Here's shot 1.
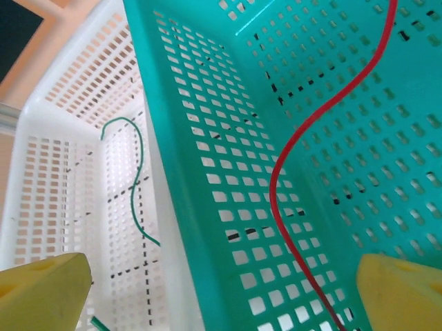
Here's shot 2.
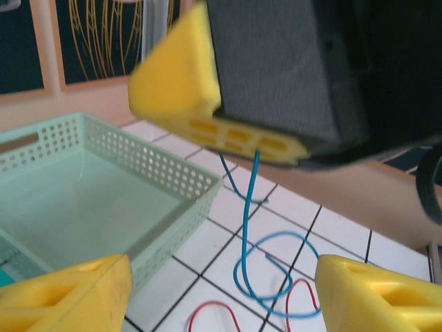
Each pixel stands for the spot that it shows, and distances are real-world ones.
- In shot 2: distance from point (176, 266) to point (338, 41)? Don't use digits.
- Thirty-six centimetres.
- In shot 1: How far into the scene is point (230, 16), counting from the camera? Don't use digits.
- Twenty-six centimetres.
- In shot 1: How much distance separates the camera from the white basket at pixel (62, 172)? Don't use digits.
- Thirty-eight centimetres.
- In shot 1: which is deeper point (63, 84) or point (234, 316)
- Point (63, 84).
